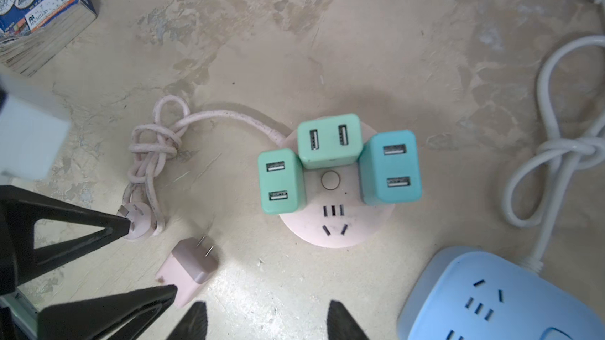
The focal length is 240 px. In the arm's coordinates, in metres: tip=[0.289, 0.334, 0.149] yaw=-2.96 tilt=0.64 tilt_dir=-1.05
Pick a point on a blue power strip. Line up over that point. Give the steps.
Blue power strip: at (506, 327)
Where the gripper would land: (300, 260)
Error right in the image: about 0.138 m
Error up in the image: about -0.031 m
Image right, in the arm's axes = (cos(yaw), sin(yaw)) = (cos(-2.96), sin(-2.96)) = (-0.984, -0.181)
Image up, in the arm's axes = (-sin(yaw), cos(yaw)) = (0.181, -0.984)
Move = error right * image right + error up * image up = 0.138 * (-0.984, -0.181) + (-0.031) * (0.181, -0.984) = (-0.141, 0.006) m
Goal = tip + move = (0.289, 0.334) + (-0.141, 0.006) = (0.148, 0.340) m
Distance to move = sqrt((-0.141)^2 + 0.006^2) = 0.141 m
Lined up before moving (within 0.02 m)? 0.141 >= 0.02, so no
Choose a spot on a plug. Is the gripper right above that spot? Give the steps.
Plug: at (188, 267)
Where the gripper would land: (300, 260)
Error right in the image: about -0.099 m
Error up in the image: about -0.005 m
Image right, in the arm's axes = (cos(yaw), sin(yaw)) = (cos(-2.96), sin(-2.96)) = (-0.984, -0.181)
Image up, in the arm's axes = (-sin(yaw), cos(yaw)) = (0.181, -0.984)
Move = error right * image right + error up * image up = -0.099 * (-0.984, -0.181) + (-0.005) * (0.181, -0.984) = (0.097, 0.023) m
Goal = tip + move = (0.289, 0.334) + (0.097, 0.023) = (0.386, 0.357) m
Distance to move = sqrt(0.097^2 + 0.023^2) = 0.100 m
Lined up (within 0.02 m)? 0.100 >= 0.02, so no
